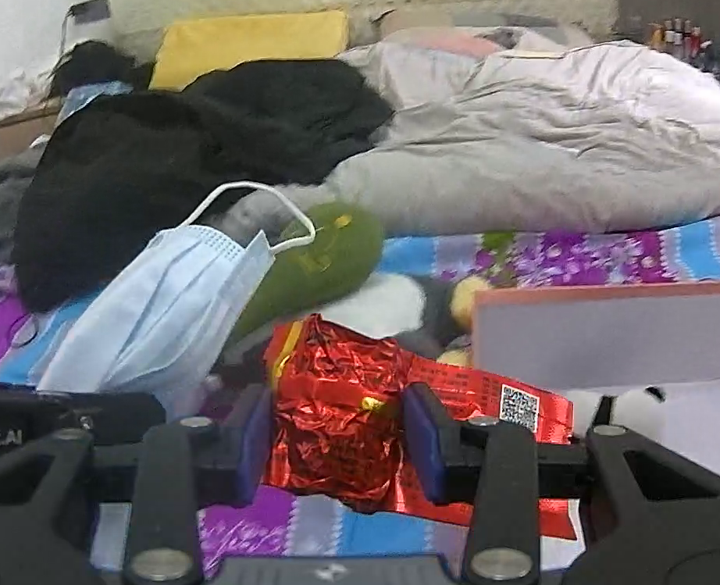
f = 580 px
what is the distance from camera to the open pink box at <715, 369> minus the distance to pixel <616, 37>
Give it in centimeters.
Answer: -127.5
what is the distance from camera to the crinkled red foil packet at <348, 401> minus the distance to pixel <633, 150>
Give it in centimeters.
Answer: -69.9
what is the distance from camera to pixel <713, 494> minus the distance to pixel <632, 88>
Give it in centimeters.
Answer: -101.1
